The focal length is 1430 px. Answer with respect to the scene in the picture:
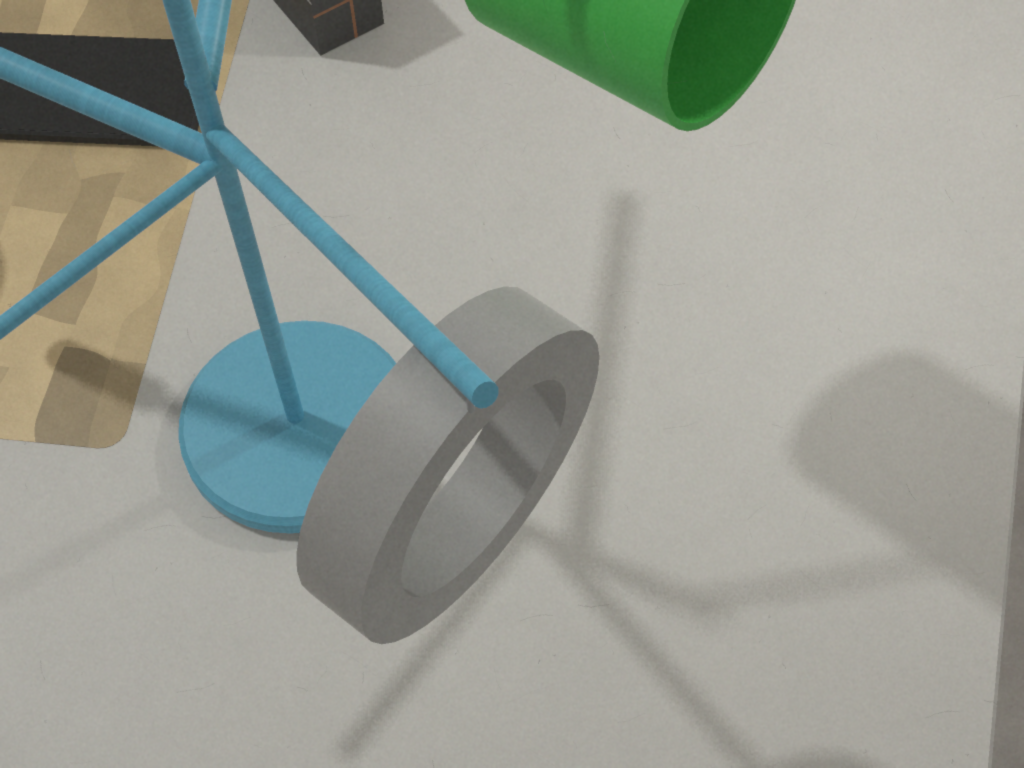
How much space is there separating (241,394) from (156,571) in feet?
0.302

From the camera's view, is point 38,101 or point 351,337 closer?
point 351,337

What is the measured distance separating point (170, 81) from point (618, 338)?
292 mm

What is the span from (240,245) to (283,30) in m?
0.309

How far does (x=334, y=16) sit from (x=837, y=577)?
16.02 inches

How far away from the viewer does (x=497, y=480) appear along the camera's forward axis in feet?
1.501

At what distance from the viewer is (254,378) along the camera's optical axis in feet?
2.251

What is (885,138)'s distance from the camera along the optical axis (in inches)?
30.54

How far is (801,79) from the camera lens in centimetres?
79.8

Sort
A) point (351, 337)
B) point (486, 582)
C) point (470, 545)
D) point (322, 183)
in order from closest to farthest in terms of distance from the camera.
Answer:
point (470, 545) < point (486, 582) < point (351, 337) < point (322, 183)

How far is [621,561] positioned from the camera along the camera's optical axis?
0.651m

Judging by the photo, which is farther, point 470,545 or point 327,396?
point 327,396

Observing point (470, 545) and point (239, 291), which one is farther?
point (239, 291)

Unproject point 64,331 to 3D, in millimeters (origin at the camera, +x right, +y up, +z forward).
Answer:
(-224, 26, 717)

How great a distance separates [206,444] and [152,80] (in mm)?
237

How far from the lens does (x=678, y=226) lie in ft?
2.451

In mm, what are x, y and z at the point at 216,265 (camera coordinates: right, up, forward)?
(-152, 61, 737)

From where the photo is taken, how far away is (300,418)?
0.672 metres

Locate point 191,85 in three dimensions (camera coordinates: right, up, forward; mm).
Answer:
(-106, 99, 475)

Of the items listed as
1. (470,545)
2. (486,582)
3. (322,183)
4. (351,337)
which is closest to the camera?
(470,545)

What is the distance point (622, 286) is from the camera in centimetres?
72.8

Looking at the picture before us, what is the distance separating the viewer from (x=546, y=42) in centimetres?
47.7

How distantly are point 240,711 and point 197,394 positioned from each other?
0.506 feet
